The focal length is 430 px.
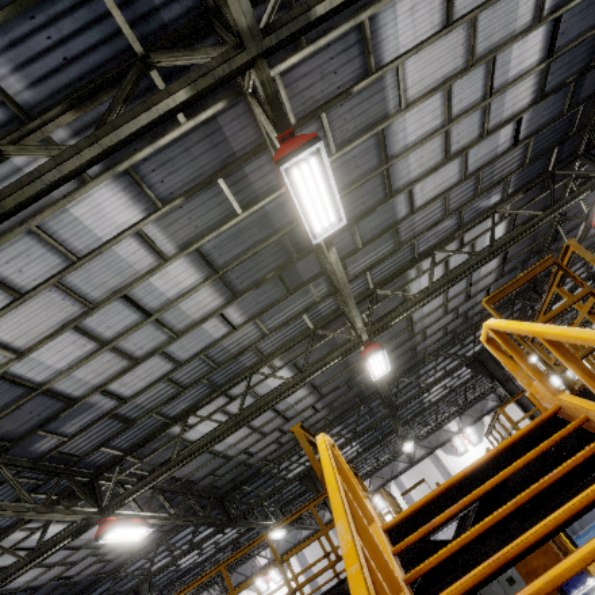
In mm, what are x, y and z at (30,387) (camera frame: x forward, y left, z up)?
(7685, 4674, -1560)

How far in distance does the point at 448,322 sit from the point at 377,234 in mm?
7868

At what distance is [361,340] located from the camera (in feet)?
34.9

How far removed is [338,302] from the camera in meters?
10.4

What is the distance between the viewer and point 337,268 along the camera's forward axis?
7.67 meters

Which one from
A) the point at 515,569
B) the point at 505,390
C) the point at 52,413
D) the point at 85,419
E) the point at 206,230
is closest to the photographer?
the point at 206,230

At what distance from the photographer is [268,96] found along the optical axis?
15.1 ft

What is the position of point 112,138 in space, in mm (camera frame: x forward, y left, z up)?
(4134, 1774, 1536)

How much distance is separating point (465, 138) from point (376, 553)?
8.04 m

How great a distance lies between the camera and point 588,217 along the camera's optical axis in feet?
40.8

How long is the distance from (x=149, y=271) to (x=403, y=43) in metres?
5.30

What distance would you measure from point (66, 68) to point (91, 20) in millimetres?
554

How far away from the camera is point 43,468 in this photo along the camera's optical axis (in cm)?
958

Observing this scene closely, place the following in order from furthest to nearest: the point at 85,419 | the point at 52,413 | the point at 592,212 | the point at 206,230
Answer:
the point at 592,212, the point at 85,419, the point at 52,413, the point at 206,230

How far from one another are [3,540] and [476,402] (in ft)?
91.7

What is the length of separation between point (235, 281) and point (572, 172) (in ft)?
30.5

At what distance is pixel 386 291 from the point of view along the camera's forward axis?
11056 mm

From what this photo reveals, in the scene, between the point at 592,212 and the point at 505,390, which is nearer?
the point at 592,212

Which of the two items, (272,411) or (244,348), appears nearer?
(244,348)

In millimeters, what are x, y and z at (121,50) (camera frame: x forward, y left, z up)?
(4663, 1926, 2705)

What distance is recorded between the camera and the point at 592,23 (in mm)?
8063

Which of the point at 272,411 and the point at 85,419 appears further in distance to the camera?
the point at 272,411

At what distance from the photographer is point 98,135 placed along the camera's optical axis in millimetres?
4200
